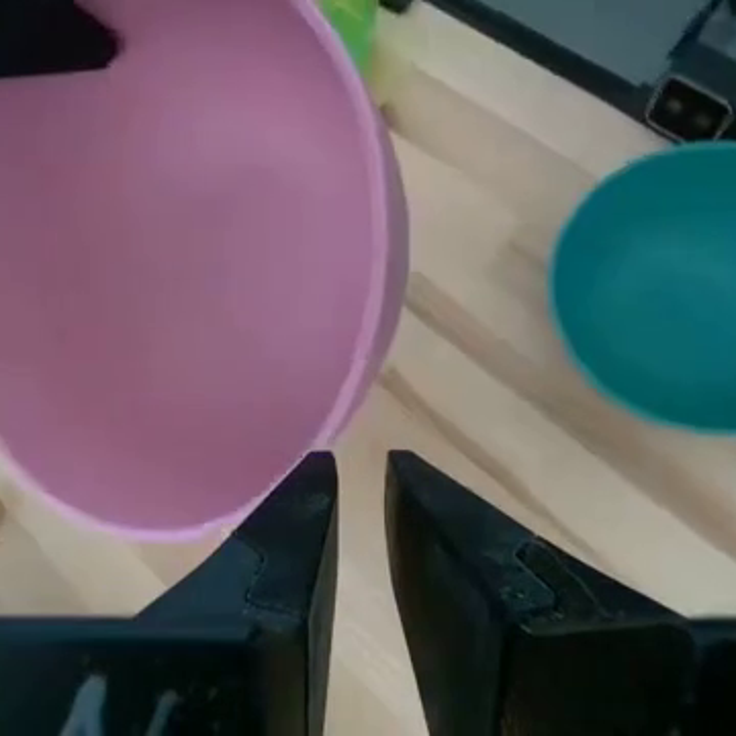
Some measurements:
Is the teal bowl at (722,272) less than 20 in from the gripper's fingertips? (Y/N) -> Y
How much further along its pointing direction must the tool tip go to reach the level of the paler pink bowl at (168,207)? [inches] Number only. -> 4.8
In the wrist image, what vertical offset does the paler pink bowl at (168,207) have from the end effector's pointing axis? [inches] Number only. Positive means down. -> -1.3
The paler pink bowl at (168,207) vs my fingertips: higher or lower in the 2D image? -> higher
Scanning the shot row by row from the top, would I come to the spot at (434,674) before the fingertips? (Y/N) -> N
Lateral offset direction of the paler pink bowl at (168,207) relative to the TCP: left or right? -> left
